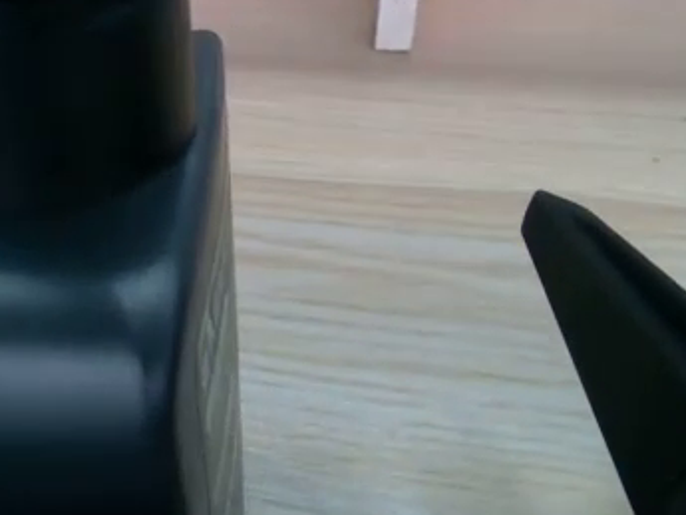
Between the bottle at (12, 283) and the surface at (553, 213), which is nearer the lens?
It looks like the bottle at (12, 283) is nearer.

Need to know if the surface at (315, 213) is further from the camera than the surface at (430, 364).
yes

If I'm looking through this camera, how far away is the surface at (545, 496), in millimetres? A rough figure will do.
The surface at (545, 496) sits about 152 mm away.

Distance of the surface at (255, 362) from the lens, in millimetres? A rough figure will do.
Around 173 mm.

